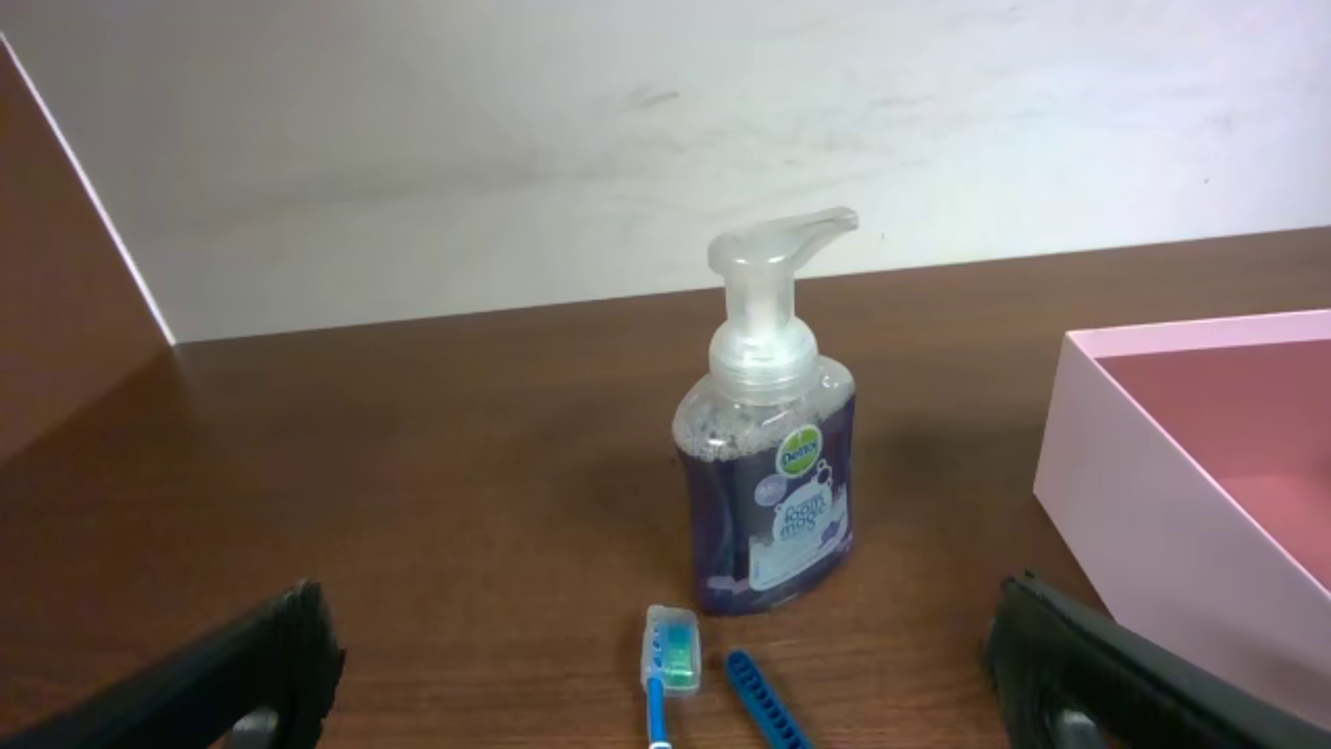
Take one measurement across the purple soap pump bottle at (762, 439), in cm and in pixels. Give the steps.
Physical span ≈ 16.8 cm
Opposite edges: (760, 611), (765, 224)
Span in the image = sqrt((765 - 760)^2 + (611 - 224)^2) = 387 px
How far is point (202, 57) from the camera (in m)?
0.552
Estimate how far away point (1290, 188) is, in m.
0.564
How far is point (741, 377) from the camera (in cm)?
25.5
